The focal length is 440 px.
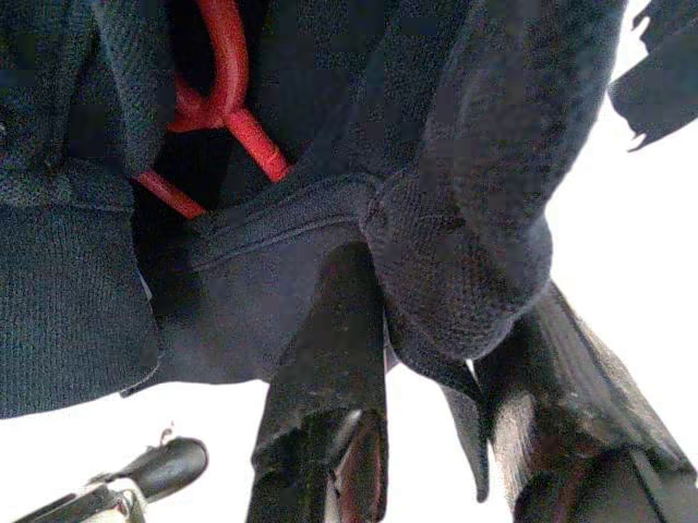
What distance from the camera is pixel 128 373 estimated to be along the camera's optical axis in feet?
0.373

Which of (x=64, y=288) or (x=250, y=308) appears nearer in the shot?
(x=64, y=288)

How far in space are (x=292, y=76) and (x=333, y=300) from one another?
6.7cm

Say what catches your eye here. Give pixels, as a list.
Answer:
- red hanger [223, 75]

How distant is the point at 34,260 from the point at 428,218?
0.088 meters

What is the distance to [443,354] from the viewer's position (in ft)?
0.222

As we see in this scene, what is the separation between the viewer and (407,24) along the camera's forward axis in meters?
0.085

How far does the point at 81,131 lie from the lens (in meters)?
0.096

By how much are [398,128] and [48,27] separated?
6.7 centimetres

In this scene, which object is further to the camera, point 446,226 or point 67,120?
point 67,120

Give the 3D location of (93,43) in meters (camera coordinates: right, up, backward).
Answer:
(-0.048, 0.039, -0.082)

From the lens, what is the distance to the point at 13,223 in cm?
9.5

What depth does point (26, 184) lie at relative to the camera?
9.2 centimetres

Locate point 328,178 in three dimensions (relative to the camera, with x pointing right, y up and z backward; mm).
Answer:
(-5, 19, -108)

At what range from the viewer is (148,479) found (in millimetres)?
613

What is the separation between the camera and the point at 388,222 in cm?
7.5

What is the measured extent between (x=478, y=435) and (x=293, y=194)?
2.96 inches

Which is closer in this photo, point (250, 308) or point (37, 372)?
point (37, 372)
